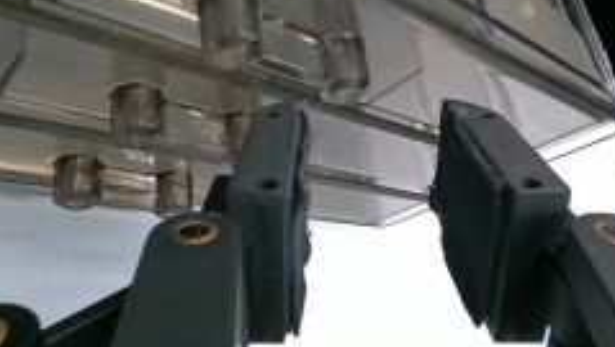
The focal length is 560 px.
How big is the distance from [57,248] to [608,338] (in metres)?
0.130

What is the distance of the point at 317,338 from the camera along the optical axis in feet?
0.630

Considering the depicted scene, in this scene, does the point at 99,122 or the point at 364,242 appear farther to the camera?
the point at 364,242

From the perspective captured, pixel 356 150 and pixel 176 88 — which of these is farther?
pixel 356 150

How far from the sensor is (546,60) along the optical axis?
0.131 metres

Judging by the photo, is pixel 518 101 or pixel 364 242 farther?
pixel 364 242

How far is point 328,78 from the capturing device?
0.093 meters

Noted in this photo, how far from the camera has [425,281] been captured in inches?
9.44

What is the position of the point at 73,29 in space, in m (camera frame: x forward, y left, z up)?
(0.094, 0.039, 0.024)

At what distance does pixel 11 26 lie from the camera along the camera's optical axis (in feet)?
0.302

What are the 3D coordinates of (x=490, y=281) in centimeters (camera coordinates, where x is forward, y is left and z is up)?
(8.3, -2.7, -1.6)

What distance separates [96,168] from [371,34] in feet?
0.253

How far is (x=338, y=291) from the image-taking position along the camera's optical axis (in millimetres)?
205

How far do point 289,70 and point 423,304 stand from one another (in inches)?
6.39

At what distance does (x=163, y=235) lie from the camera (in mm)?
72

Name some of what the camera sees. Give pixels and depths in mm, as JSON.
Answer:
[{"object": "drawer box", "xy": [178, 3], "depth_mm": 92}]

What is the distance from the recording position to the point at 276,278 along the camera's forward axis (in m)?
0.082

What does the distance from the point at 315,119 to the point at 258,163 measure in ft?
0.147
